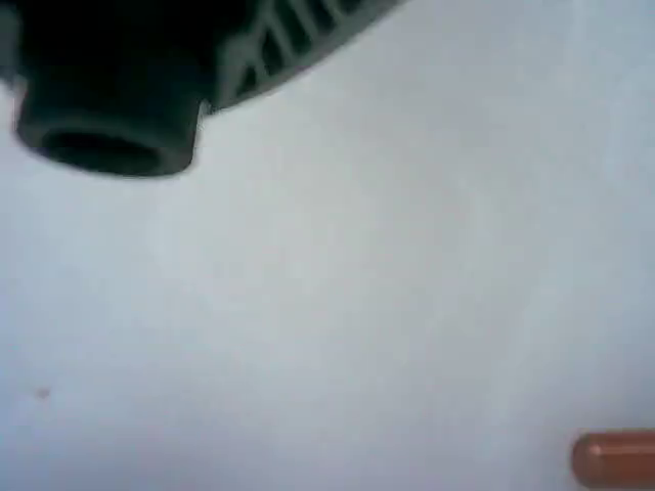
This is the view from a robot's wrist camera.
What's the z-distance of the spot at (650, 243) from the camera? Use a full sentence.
The distance between the camera and the spot at (650, 243) comes out to 19.9 cm.
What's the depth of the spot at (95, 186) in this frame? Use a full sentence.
Measured from the camera, the spot at (95, 186) is 20.2 cm away.
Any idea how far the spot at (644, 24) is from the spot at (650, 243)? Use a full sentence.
distance from the spot at (644, 24) to the spot at (650, 243) is roughly 9.0 cm
